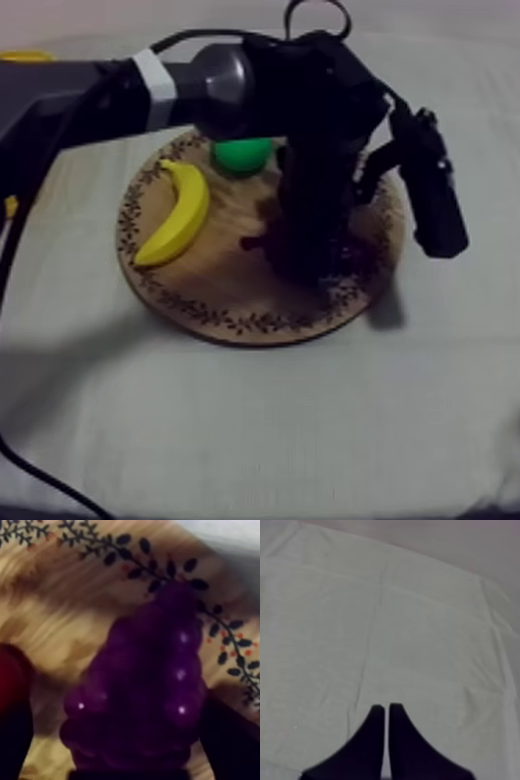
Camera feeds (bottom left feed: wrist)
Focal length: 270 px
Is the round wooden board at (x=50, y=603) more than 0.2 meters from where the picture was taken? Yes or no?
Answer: no
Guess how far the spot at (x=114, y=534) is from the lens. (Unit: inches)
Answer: I'd say 5 inches.
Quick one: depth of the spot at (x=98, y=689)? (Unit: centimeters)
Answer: Estimated at 11 centimeters.
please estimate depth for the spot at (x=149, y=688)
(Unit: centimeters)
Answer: It's 11 centimeters away.
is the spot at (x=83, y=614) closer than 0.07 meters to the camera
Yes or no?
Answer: no
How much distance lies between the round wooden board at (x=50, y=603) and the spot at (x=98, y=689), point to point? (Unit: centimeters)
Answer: Around 6 centimeters, point to point.
